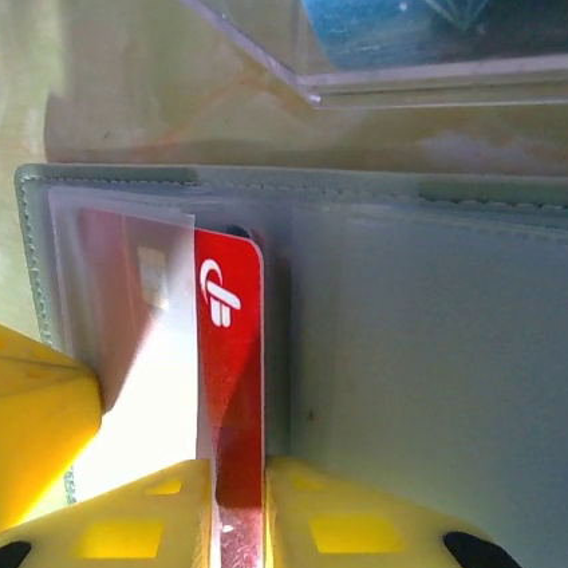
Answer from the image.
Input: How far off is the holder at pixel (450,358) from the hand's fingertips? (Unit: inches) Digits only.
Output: 1.7
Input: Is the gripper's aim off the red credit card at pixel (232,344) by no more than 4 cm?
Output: Yes
